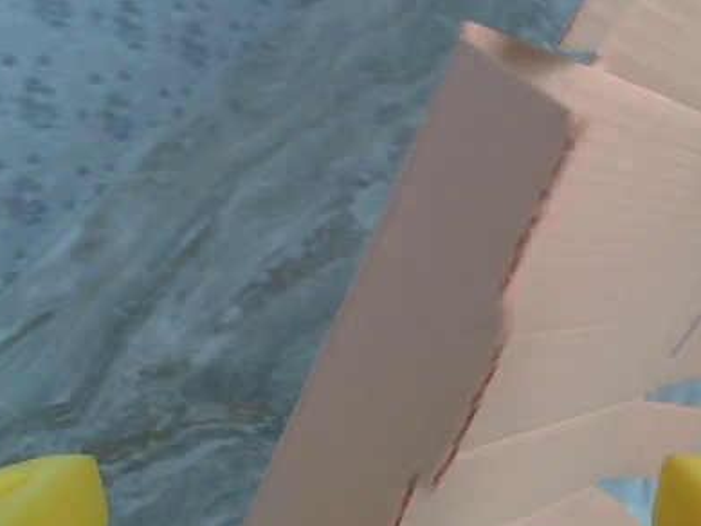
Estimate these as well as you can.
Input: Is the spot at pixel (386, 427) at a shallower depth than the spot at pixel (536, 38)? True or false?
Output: true
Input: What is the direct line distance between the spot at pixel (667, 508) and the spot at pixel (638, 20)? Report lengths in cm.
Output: roughly 8.0 centimetres
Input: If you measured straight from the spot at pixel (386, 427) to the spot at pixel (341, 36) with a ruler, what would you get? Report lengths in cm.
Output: roughly 67.4 centimetres
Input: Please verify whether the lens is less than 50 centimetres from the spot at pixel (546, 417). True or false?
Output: true
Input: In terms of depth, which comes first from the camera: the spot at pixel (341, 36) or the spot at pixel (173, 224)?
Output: the spot at pixel (173, 224)
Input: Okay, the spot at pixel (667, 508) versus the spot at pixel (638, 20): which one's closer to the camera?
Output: the spot at pixel (667, 508)
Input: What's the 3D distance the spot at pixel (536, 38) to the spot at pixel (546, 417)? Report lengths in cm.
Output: roughly 56.9 centimetres
